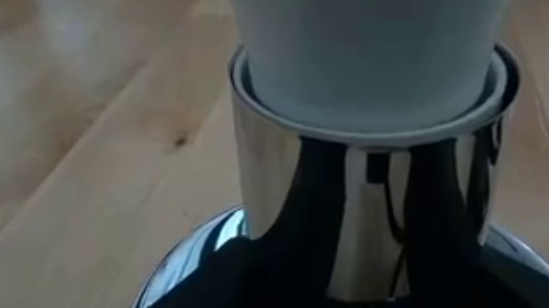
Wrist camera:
Q: What's the camera depth reading for the chrome socket @ (365, 213)?
a. 48 mm
b. 72 mm
A: b. 72 mm
Q: How far off is pixel (187, 72) from whoever took this picture?
a. 252 mm
b. 390 mm
A: a. 252 mm
Q: Compared to pixel (426, 12), how much farther from the lens is pixel (539, 88)?
a. 357 mm
b. 167 mm
c. 762 mm
A: b. 167 mm
Q: What depth would a depth sensor at the camera report for pixel (351, 154)?
a. 131 mm
b. 68 mm
A: b. 68 mm
Q: What depth does the camera see pixel (146, 202) at?
a. 179 mm
b. 327 mm
A: a. 179 mm
